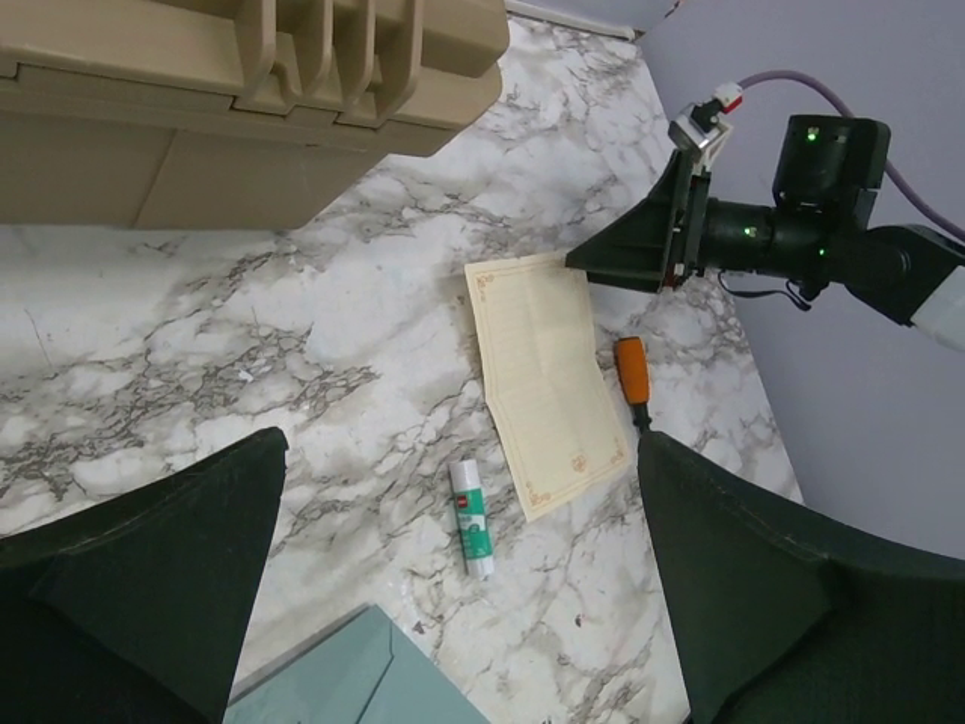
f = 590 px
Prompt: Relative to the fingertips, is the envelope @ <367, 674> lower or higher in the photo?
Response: Lower

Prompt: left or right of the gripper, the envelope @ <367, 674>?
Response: Left

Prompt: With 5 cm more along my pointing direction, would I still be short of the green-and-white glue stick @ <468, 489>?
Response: Yes

